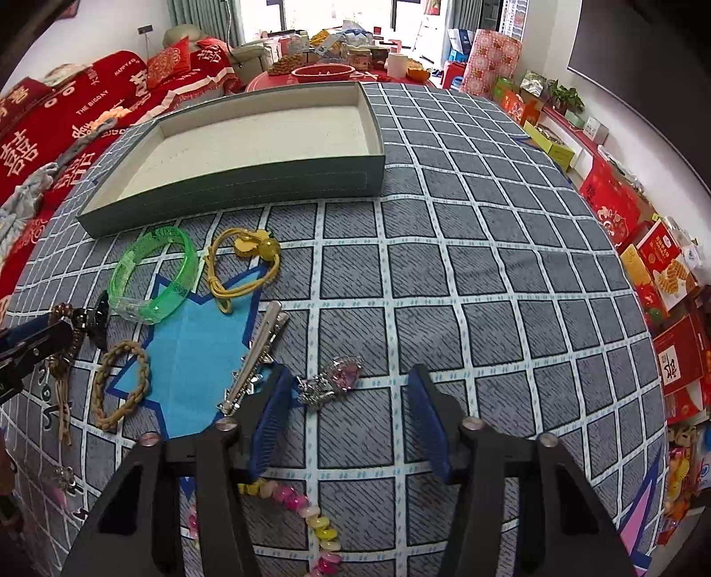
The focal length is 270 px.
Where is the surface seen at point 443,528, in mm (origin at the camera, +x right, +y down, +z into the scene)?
(43, 103, 87)

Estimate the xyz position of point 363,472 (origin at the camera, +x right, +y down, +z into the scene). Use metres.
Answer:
(0.007, 0.074, 0.104)

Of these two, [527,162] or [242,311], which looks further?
[527,162]

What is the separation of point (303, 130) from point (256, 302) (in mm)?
206

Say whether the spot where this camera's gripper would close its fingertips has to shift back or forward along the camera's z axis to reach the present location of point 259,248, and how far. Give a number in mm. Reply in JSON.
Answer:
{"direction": "forward", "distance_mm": 25}

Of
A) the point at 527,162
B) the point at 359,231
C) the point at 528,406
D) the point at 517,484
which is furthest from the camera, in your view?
the point at 527,162

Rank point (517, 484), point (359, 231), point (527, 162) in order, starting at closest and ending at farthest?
1. point (517, 484)
2. point (359, 231)
3. point (527, 162)

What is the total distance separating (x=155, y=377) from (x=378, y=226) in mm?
165

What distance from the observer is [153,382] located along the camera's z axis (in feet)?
0.397

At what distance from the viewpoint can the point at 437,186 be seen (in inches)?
7.69

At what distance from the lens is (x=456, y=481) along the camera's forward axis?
62mm

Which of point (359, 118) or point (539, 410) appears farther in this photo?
point (359, 118)

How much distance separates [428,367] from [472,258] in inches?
3.12

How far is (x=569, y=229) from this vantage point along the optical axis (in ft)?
0.590

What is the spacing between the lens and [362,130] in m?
0.243

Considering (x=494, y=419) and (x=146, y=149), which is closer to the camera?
(x=494, y=419)

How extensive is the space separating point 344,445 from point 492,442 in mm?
67

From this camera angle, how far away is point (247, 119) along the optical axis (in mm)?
269

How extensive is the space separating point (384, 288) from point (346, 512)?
4.56 inches

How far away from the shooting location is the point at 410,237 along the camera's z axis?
167 mm

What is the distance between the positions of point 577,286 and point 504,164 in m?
0.151

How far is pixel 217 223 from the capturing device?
0.177 metres

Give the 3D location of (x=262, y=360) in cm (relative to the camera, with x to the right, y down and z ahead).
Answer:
(-4.1, 2.7, 12.5)

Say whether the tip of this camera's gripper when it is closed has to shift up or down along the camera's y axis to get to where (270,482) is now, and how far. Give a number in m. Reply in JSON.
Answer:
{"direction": "down", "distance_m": 0.041}

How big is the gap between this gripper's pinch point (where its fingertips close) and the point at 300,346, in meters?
0.029

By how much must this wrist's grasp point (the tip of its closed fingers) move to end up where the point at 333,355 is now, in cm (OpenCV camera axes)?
(-0.8, -1.1, 0.2)

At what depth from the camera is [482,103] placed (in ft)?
1.081
